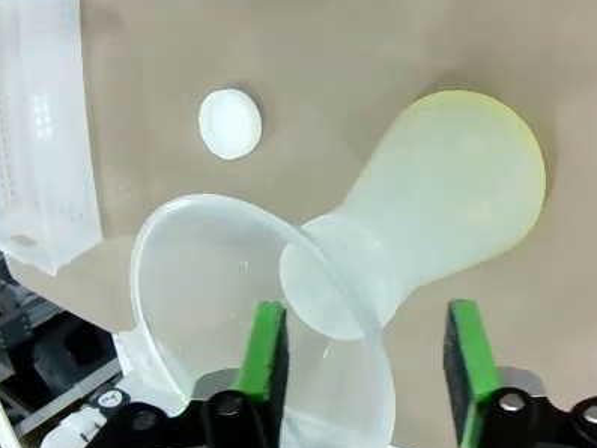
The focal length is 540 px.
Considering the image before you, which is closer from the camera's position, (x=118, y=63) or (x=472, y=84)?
(x=472, y=84)

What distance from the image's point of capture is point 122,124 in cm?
49.4

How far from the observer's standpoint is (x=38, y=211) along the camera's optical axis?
2.106 ft

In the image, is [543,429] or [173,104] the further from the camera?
[173,104]

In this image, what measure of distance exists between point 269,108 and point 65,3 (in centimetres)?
25.2

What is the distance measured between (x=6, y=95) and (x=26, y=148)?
0.233 feet

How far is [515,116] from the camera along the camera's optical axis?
28.3 centimetres

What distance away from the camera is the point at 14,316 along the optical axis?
1690 millimetres

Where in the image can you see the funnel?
[214,269]

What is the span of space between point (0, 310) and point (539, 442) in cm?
196.9

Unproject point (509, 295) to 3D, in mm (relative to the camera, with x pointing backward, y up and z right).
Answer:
(-335, -48, 137)

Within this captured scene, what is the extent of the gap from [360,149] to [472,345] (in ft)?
0.835

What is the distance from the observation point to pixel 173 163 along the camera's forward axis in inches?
18.52

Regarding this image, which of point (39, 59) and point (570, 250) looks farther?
point (39, 59)

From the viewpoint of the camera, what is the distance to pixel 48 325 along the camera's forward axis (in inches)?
81.58

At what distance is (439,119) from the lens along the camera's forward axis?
0.902ft

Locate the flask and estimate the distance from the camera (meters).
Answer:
[445,194], 0.228 meters

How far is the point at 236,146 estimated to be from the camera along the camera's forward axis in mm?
413

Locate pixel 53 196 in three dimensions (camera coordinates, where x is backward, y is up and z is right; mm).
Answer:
(-514, 25, -249)
